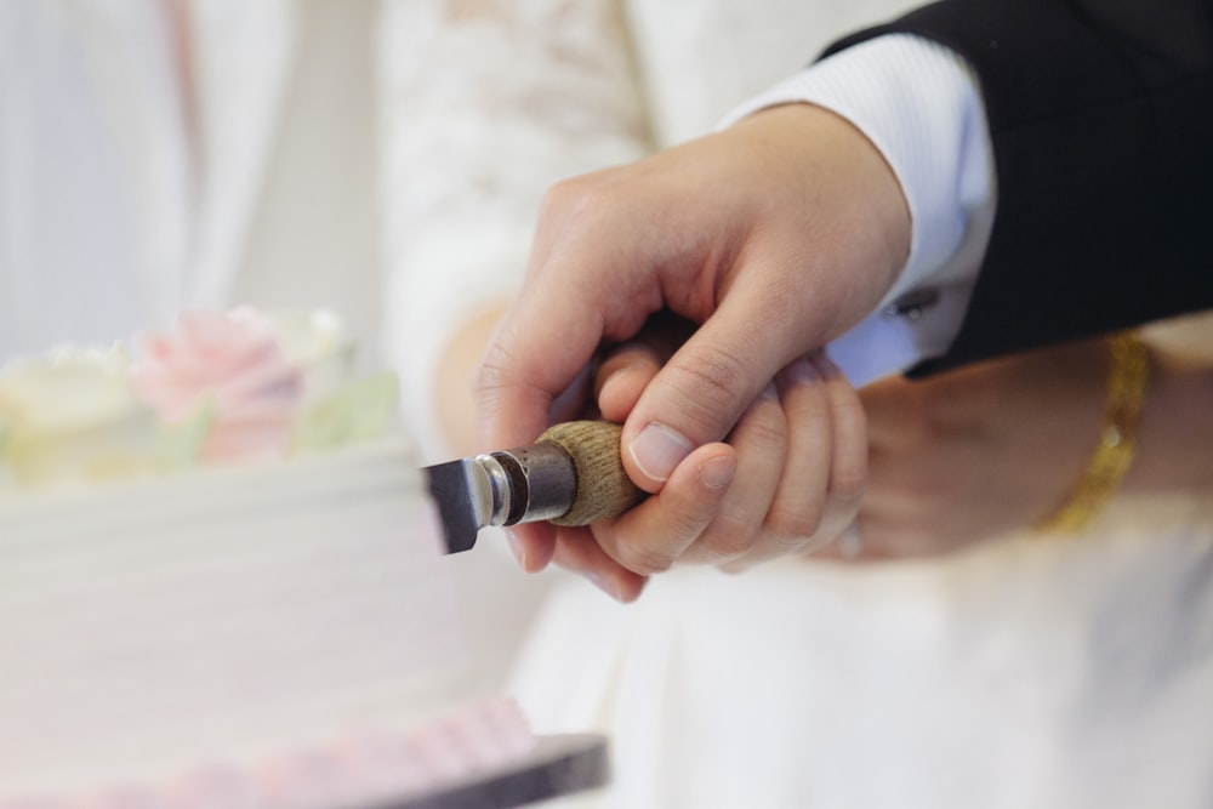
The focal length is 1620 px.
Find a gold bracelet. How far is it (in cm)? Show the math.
Location: (1109, 438)
Endpoints: (1075, 533), (1140, 339)
Size in the image = √((1140 - 1075)² + (533 - 339)²) = 205 px
Real size ≈ 6.9 cm
Depth = focal length × real size / size in the image = 1620 × 6.9 / 205 = 54.5 cm
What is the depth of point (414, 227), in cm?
65.8
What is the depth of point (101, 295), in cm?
72.9
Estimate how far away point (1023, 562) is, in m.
0.557
